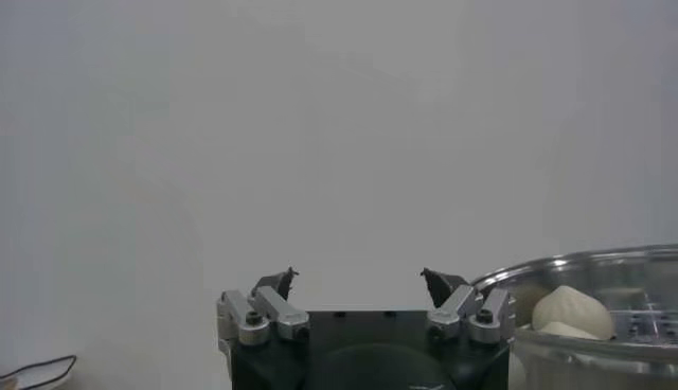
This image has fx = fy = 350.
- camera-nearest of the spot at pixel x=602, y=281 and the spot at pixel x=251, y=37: the spot at pixel x=602, y=281
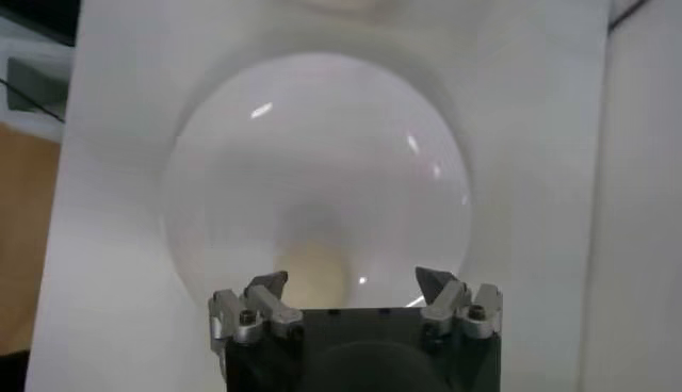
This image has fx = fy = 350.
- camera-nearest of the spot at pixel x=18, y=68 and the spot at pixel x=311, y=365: the spot at pixel x=311, y=365
